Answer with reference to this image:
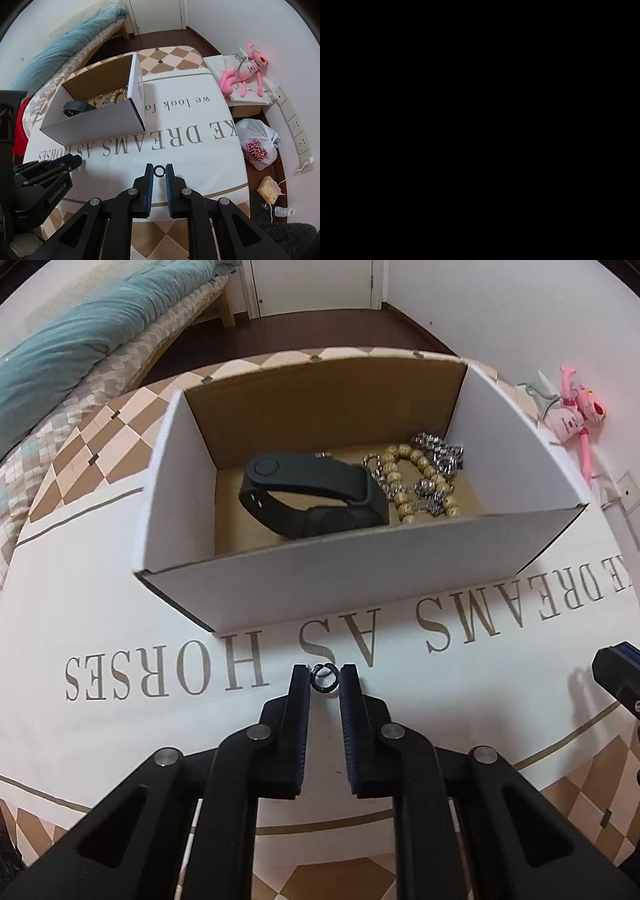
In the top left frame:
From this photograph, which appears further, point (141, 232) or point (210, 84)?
point (210, 84)

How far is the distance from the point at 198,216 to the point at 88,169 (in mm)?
180

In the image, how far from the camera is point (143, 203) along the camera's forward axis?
0.07 meters

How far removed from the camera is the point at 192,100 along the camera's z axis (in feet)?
0.67

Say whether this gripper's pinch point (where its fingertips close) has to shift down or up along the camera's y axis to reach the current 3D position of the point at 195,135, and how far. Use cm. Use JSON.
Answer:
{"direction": "up", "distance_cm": 3.8}

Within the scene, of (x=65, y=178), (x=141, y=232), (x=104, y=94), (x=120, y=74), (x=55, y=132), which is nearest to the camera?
(x=65, y=178)

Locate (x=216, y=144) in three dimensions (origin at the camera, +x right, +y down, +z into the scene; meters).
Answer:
(0.081, 0.012, 0.161)

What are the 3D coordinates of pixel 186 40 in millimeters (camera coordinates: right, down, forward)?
(375, -1326, 1298)

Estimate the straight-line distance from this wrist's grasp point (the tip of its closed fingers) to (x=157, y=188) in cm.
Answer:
3.5

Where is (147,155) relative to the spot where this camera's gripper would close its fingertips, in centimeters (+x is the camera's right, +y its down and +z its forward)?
(-1.7, -1.0, 4.0)

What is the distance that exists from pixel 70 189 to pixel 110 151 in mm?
104

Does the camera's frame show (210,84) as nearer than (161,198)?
No

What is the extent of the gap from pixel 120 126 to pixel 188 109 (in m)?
0.11

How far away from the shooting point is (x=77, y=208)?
14.2cm

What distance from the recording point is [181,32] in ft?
4.83

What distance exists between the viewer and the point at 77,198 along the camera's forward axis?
0.15 metres

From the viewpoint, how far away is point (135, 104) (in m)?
0.14

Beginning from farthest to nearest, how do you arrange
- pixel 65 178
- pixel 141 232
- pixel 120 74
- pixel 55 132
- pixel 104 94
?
1. pixel 104 94
2. pixel 120 74
3. pixel 55 132
4. pixel 141 232
5. pixel 65 178

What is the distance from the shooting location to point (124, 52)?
1312 mm

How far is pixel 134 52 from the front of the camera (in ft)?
1.06

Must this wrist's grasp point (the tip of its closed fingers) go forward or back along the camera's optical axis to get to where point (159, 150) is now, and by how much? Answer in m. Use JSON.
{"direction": "forward", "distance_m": 0.041}

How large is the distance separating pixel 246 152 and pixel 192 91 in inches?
17.98

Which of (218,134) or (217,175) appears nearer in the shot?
(217,175)

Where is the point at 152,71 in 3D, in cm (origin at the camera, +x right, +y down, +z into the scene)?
(-1.4, -14.7, 25.6)

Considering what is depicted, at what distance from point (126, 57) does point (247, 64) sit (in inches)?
26.85

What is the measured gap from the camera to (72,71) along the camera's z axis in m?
0.48

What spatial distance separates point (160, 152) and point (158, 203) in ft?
0.23
